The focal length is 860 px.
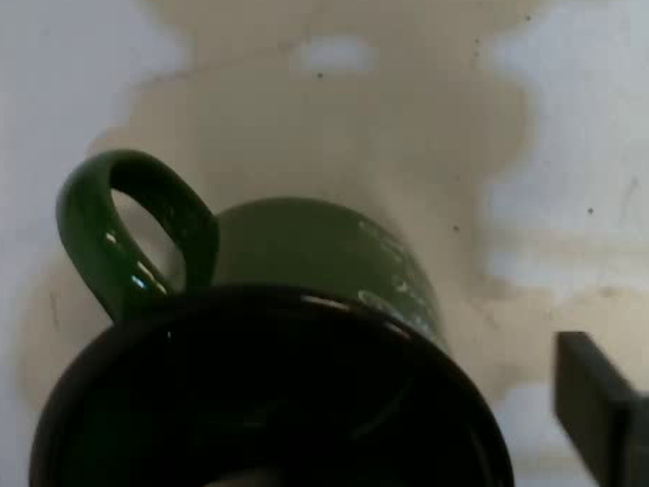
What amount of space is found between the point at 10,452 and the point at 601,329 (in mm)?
174

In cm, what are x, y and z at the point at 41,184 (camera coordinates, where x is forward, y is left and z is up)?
(22.7, 7.5, 1.6)

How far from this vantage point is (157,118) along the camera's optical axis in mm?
220

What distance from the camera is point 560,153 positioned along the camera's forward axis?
0.721 ft

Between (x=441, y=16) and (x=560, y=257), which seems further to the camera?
(x=560, y=257)

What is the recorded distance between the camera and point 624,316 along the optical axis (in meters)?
0.235

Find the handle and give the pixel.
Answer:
[125,222]

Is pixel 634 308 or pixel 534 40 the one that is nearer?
pixel 534 40

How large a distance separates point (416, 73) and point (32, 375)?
0.138 meters

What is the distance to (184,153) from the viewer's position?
22.3cm

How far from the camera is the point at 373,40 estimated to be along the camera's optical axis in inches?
8.31

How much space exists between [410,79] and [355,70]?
1.4 cm

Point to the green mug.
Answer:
(318, 258)

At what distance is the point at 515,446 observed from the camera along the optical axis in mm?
250

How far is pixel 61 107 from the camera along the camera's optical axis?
219 millimetres

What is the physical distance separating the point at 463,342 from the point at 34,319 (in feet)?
0.393

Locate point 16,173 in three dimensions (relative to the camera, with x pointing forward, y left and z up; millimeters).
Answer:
(226, 82, 19)

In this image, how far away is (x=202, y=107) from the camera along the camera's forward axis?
218 millimetres
